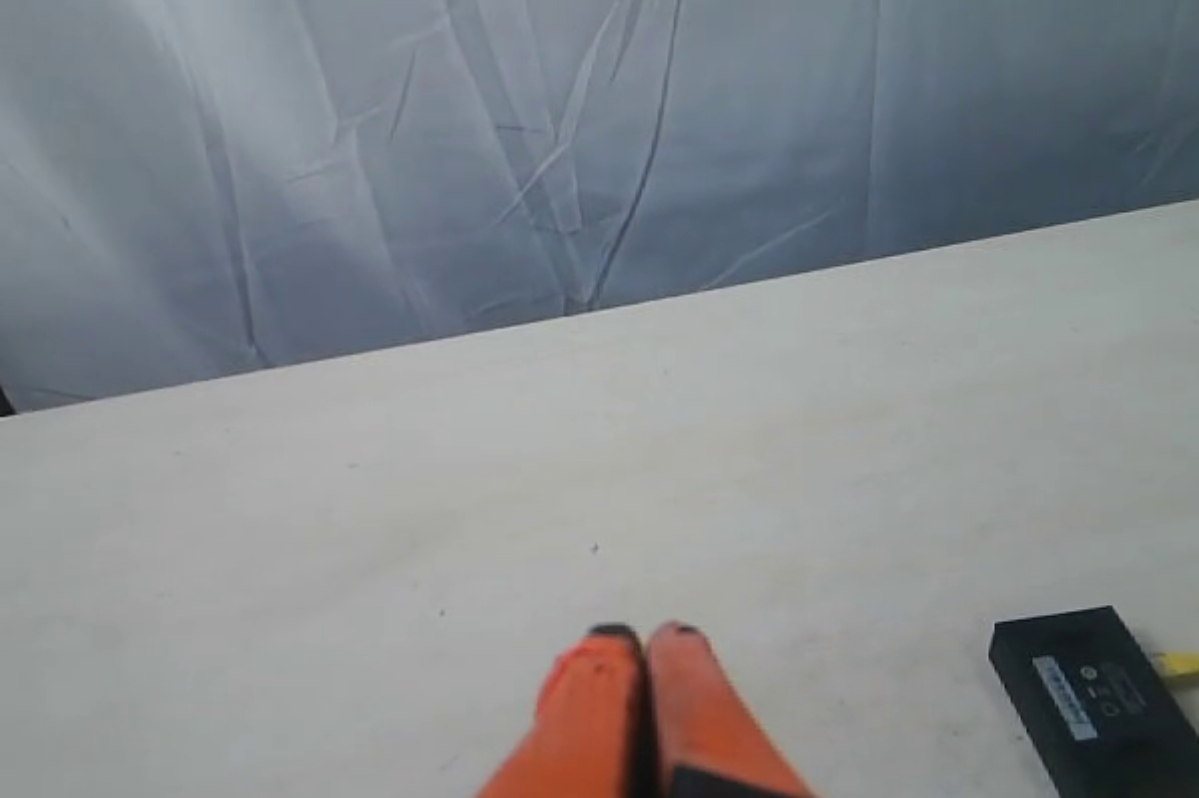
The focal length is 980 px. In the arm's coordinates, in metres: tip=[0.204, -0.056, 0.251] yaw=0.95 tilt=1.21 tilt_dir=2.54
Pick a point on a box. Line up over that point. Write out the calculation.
Box: pixel (1103, 712)
Spot straight below the gripper: below the image
Gap right in the image ≈ 0.168 m
Gap up in the image ≈ 0.153 m
Image right, in the arm's axes = (cos(yaw), sin(yaw)) = (cos(0.95), sin(0.95)) = (0.582, 0.813)
Image up, in the arm's axes = (-sin(yaw), cos(yaw)) = (-0.813, 0.582)
Move = gap right × image right + gap up × image up = 0.168 × (0.582, 0.813) + 0.153 × (-0.813, 0.582) = (-0.027, 0.226) m
Goal = tip + move = (0.204, -0.056) + (-0.027, 0.226) = (0.177, 0.170) m
Length of the move = √((-0.027)² + 0.226²) = 0.228 m
Lined up to begin with (within 0.02 m)? 0.228 ≥ 0.02, so no
